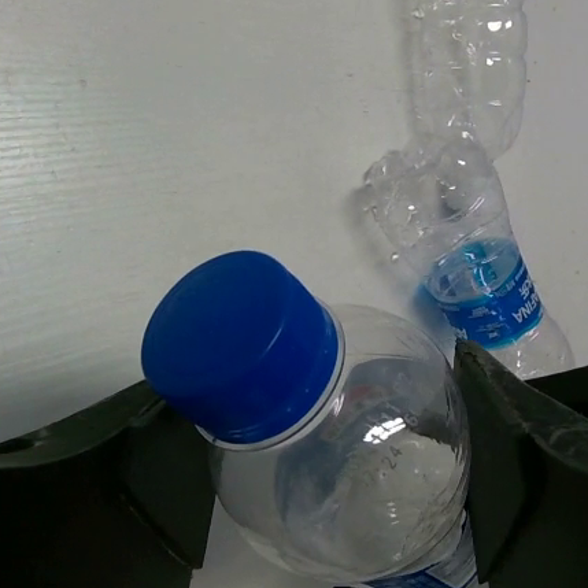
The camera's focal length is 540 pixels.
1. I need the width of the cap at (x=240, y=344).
About 3.4 centimetres
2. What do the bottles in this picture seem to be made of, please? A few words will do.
Clear, thin plastic
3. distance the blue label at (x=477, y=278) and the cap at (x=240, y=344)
About 22.7 centimetres
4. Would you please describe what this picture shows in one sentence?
A dark gripper is around a clear bottle with a blue cap, and more clear, crumpled plastic bottles lie on a pale surface nearby.
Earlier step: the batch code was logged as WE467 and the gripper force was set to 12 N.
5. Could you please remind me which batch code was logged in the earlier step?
The batch code logged was WE467.
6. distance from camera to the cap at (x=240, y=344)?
About 8.9 centimetres
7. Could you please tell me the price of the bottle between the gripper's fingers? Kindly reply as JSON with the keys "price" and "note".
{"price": null, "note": "The price can't be told from this photo."}
